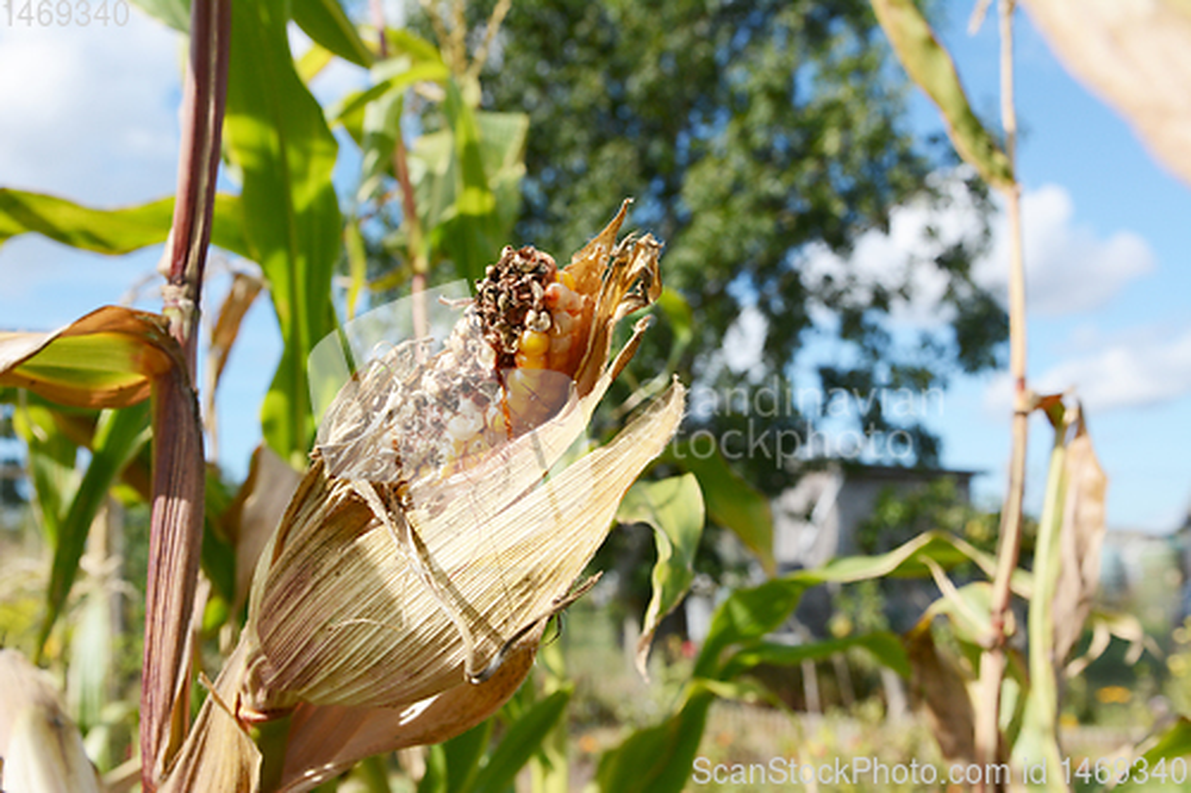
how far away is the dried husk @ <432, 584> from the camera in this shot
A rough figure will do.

It's about 0.28 m away.

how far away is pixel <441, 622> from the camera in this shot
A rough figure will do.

It's about 0.29 m away.

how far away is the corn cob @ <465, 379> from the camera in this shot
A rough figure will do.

It's about 0.29 m away.

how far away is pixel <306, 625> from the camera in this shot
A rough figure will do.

It's about 0.29 m away.

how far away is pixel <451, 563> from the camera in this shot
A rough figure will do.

It's about 0.28 m away.

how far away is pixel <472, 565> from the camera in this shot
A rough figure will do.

It's about 0.28 m away.

